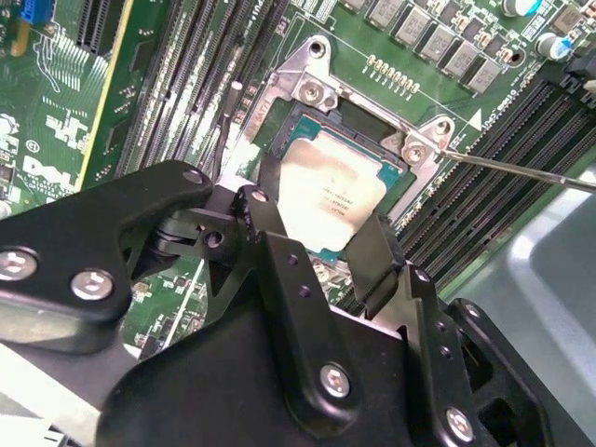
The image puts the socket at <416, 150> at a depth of 14.4 cm.
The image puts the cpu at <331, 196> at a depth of 15.0 cm.
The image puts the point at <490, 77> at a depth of 12.7 cm.
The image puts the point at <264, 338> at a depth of 7.2 cm.
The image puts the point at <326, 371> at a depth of 6.2 cm.
